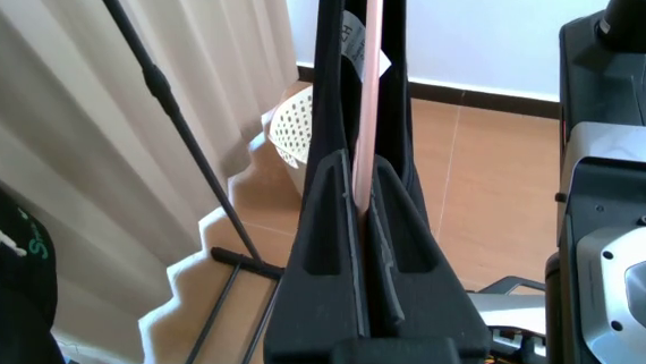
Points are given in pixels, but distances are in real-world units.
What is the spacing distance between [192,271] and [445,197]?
38.07 inches

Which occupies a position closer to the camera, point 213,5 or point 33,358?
point 33,358

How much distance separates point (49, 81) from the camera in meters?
0.670

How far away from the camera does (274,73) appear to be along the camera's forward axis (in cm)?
167.1

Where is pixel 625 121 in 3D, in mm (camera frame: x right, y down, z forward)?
(324, -64, 390)

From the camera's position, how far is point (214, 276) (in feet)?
4.259

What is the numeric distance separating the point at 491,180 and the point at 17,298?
1.408m

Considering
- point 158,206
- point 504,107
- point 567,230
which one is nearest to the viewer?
point 567,230

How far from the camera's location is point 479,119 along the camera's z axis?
160.2 centimetres

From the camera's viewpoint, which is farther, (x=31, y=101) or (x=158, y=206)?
(x=158, y=206)

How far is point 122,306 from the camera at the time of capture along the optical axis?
107.9 centimetres

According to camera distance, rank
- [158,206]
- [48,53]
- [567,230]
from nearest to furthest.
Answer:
[567,230] → [48,53] → [158,206]

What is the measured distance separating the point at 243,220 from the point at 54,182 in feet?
2.349

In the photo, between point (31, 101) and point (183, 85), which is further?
point (183, 85)

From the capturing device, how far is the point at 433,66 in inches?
61.53

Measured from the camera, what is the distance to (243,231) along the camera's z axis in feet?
3.509

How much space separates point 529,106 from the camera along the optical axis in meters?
1.535

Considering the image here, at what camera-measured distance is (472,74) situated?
1.525 metres

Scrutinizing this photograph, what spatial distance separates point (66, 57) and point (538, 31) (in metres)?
1.417

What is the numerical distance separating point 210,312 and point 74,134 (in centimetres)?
70.7

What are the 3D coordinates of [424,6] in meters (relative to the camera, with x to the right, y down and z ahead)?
(0.379, -0.658, 1.372)

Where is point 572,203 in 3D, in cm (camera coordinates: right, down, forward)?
(25.4, 2.2, 37.1)

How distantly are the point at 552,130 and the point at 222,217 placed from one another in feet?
4.539
